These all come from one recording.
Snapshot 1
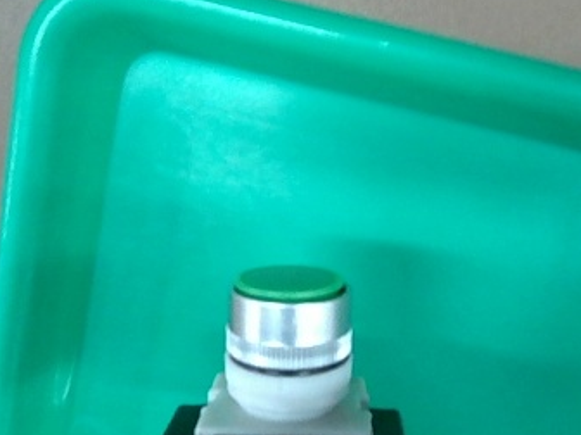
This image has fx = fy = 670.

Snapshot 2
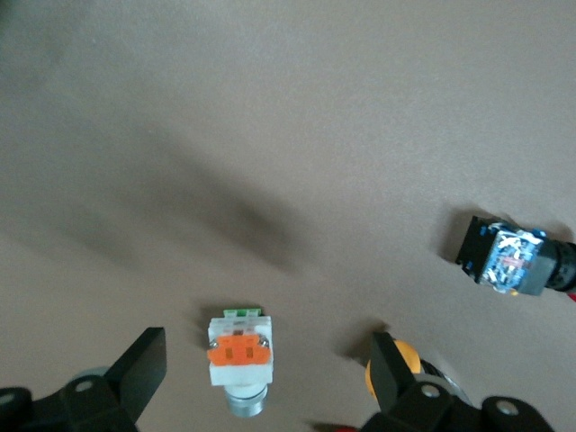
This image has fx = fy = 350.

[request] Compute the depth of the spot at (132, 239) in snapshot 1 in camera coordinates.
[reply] 217 mm
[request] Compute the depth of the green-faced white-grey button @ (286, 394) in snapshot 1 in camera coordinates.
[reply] 136 mm
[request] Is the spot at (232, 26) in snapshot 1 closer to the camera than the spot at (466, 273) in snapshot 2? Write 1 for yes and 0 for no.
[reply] 1
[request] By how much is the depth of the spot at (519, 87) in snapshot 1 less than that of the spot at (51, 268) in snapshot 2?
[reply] 43 mm
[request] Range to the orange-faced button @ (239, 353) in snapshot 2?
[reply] 197 mm
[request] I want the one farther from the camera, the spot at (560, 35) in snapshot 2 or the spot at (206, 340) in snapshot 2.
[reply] The spot at (206, 340) in snapshot 2
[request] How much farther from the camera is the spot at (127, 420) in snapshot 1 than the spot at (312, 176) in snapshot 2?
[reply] 34 mm
